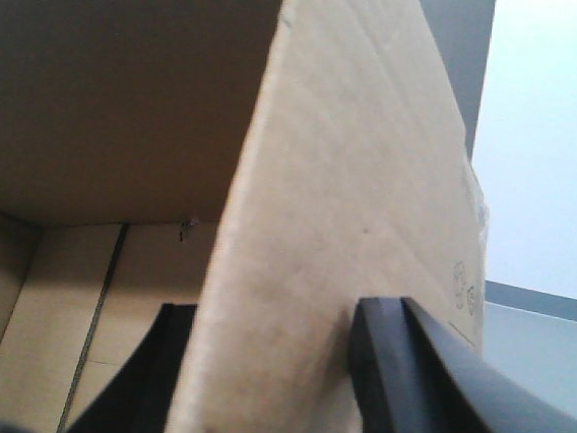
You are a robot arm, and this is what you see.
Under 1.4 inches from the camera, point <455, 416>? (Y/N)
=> N
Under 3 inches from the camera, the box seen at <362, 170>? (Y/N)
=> N
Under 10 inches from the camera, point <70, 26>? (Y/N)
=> Y
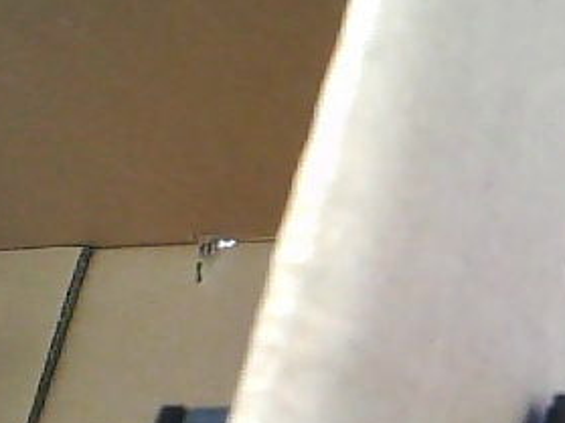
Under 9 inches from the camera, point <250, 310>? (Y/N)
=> N
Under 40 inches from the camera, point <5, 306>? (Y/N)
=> Y
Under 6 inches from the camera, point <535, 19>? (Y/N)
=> Y
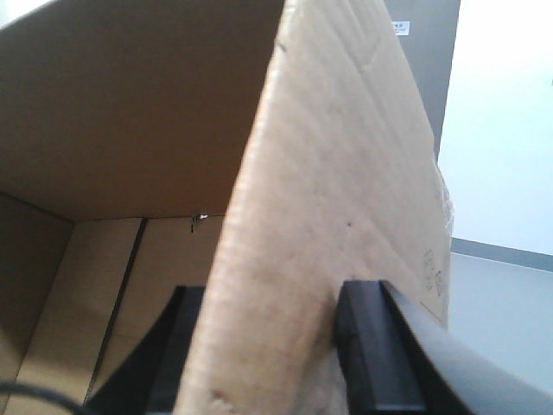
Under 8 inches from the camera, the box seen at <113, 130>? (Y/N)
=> N
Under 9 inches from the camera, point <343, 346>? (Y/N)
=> Y
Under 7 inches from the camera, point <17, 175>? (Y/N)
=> N
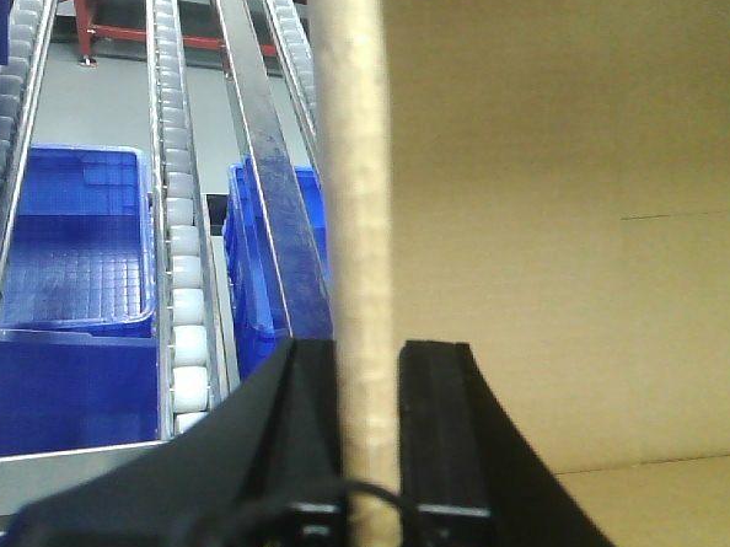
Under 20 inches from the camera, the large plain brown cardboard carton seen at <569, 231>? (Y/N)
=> Y
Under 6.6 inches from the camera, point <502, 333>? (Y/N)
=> N
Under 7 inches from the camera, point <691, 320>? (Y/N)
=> N
